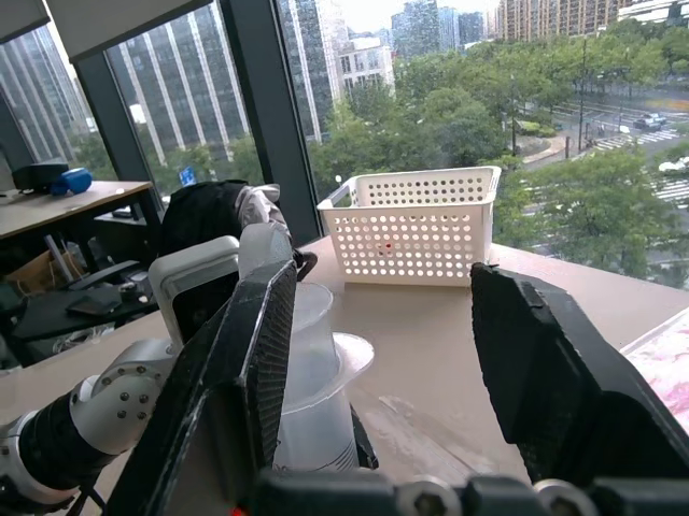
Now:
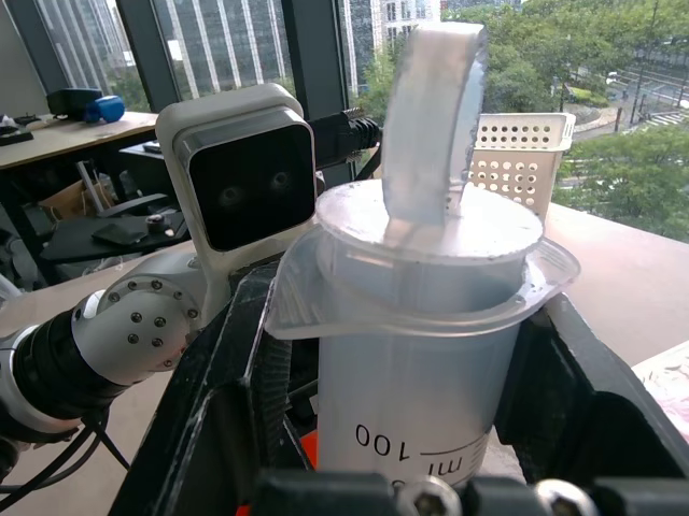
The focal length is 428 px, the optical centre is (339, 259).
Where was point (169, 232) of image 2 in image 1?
[143, 299]
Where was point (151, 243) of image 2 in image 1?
[125, 311]
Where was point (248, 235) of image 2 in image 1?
hidden
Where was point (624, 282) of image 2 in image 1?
hidden
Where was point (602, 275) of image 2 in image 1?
hidden
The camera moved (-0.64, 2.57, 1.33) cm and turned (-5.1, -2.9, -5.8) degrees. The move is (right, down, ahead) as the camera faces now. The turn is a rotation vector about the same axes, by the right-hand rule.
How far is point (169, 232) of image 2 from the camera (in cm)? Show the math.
Same point in image 1: (143, 299)
Lens distortion: small
Corrected for the turn = (143, 299) rotated by (5.1, 2.9, 5.8) degrees = (168, 242)
Shift in y = 242 - 232 = 10 px
Pixels from centre = 242 - 259 = -17 px
Depth = (focal length * move down - pixels from centre * move ahead) / shift = (428 * 2.57 - (-17) * 1.33) / 10 = (1099.96 - (-22.61)) / 10 = 1122.57 / 10 = 112.3 cm
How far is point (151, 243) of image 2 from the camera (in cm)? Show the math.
Same point in image 1: (125, 311)
Lens distortion: small
Corrected for the turn = (125, 311) rotated by (5.1, 2.9, 5.8) degrees = (150, 252)
Shift in y = 252 - 243 = 9 px, too small to triangulate
Depth by eye: about 107.1 cm
